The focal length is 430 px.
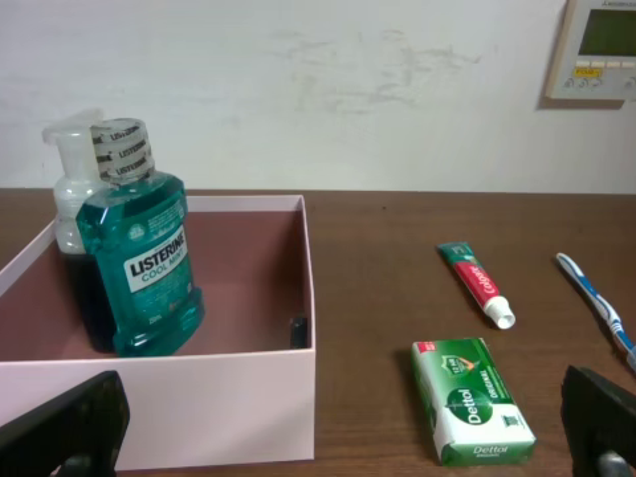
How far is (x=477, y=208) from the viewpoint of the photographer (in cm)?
59.0

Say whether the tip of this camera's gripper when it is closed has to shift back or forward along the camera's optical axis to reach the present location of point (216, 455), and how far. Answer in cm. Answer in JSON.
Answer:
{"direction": "forward", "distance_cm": 15.4}

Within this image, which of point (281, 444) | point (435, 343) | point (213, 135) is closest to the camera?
point (281, 444)

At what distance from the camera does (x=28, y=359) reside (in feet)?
0.959

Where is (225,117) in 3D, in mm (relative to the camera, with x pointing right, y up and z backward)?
(-122, 162, -578)

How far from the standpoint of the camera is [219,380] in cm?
21.7

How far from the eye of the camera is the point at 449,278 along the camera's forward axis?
43.7cm

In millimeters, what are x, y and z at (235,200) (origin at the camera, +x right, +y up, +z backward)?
(-71, 33, -375)

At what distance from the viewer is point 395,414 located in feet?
0.959

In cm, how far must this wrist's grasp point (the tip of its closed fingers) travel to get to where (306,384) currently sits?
13.4

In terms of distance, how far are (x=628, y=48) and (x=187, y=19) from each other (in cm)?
56.9

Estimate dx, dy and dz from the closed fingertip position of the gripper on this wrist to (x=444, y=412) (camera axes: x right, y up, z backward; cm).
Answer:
(7.5, -7.3, -16.7)

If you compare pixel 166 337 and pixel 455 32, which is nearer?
pixel 166 337

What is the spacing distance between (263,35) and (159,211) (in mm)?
341

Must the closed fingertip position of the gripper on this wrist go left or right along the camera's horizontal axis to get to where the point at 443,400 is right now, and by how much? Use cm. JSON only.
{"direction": "right", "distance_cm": 7.6}

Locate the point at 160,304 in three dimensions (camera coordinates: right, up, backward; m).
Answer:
(-0.111, -0.047, -0.309)

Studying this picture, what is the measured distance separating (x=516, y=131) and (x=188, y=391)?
565 millimetres

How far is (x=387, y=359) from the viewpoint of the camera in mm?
338

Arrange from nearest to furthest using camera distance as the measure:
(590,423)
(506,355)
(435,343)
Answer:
(590,423), (435,343), (506,355)

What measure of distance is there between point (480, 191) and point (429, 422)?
17.77 inches

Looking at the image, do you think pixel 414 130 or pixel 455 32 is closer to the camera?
pixel 455 32

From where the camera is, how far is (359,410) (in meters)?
0.295

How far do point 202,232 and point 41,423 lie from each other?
0.325 meters

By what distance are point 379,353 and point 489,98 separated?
41.0 cm

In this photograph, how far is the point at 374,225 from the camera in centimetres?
53.9

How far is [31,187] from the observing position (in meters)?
0.619

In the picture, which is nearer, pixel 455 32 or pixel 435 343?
pixel 435 343
